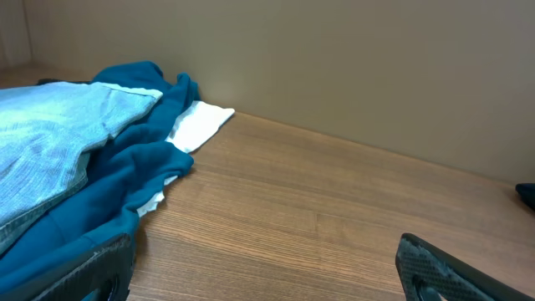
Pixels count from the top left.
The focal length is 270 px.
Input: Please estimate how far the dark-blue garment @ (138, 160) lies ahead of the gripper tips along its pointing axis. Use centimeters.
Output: It's 22.4 cm.
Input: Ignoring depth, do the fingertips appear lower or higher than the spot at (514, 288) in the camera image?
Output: In the camera image, the fingertips appear higher than the spot at (514, 288).
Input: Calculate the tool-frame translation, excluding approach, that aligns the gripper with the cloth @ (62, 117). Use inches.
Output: Move the gripper 10.1 in left and 1.5 in down.
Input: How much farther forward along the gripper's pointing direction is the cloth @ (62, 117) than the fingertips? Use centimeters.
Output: About 24.7 cm, forward only.
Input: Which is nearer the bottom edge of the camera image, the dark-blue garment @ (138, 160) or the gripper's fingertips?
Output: The gripper's fingertips are closer to the bottom edge than the dark-blue garment @ (138, 160).
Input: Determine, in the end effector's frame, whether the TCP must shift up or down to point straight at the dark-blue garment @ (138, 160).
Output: Go down.
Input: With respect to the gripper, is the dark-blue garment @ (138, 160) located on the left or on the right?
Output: The answer is left.
